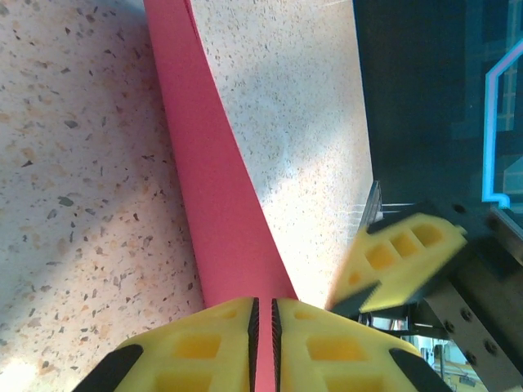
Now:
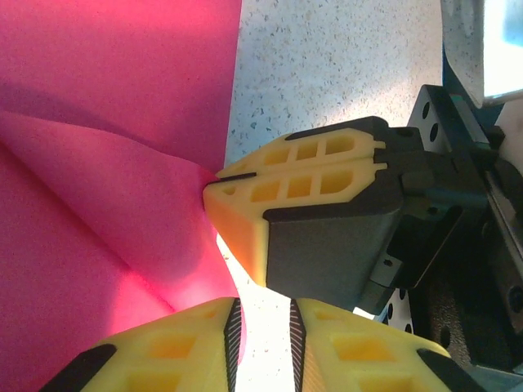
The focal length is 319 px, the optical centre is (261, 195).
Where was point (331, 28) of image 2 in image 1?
[274, 72]
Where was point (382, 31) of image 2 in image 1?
[312, 63]
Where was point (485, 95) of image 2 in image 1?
moved
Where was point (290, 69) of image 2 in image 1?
[248, 115]
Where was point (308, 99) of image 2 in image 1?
[264, 135]
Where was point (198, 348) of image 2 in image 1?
on the gripper
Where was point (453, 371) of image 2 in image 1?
on the gripper
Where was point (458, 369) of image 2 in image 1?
on the gripper
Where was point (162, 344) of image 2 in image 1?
on the gripper
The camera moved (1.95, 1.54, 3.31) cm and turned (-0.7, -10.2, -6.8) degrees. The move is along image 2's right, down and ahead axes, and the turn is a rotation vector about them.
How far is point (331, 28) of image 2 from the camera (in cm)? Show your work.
Same point in image 1: (274, 72)
Lens distortion: small
With the camera's turn undone = (274, 72) rotated by (0.7, 10.2, 6.8) degrees = (347, 70)
Parallax in y = 70 − 28 = 42 px
Pixels from centre = 70 − 195 = -125 px
Depth = (focal length × move down − pixels from centre × move ahead) / parallax = (319 × 1.54 − (-125) × 3.31) / 42 = (491.26 − (-413.75)) / 42 = 905.01 / 42 = 21.5 cm
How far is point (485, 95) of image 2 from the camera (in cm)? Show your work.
Same point in image 1: it moved, so can't triangulate
Estimated depth ≈ 8.0 cm
